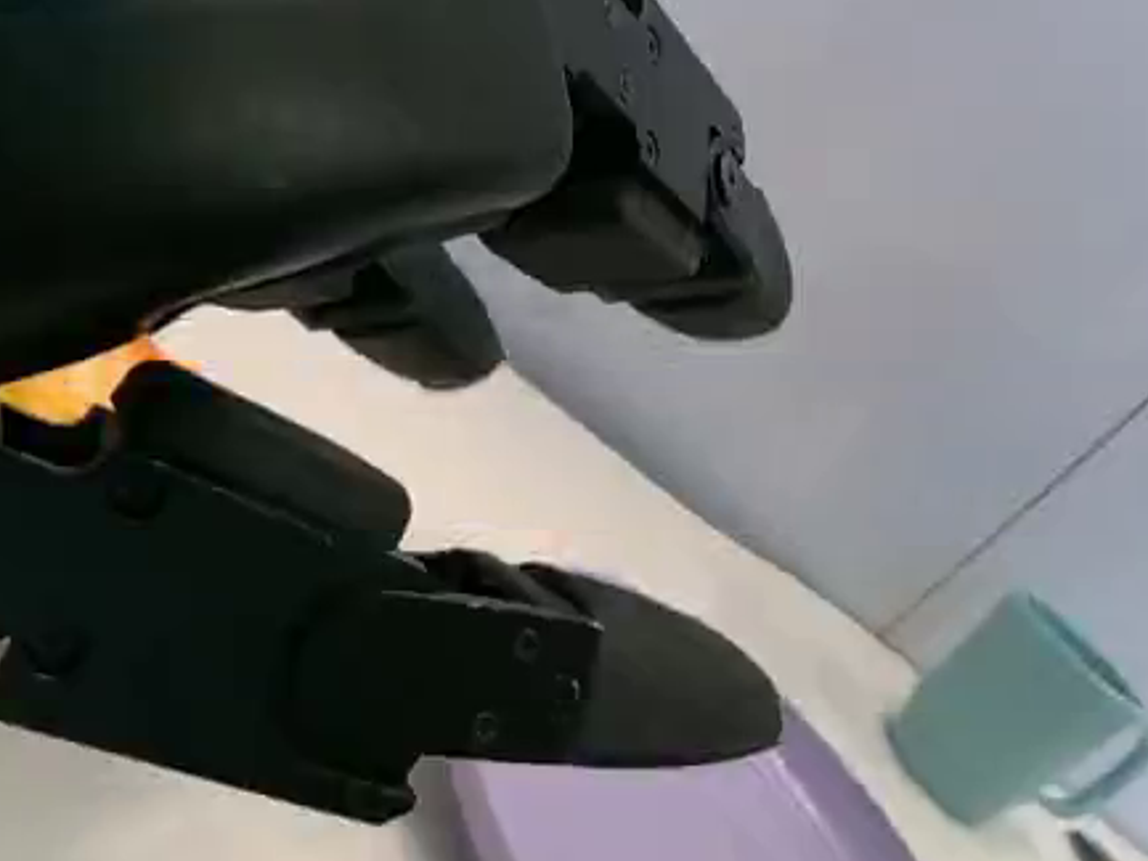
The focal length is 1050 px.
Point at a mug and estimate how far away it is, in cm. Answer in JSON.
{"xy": [1024, 703], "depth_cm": 47.8}
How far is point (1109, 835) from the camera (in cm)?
66.2
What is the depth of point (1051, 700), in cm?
47.1
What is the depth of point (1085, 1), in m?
0.49
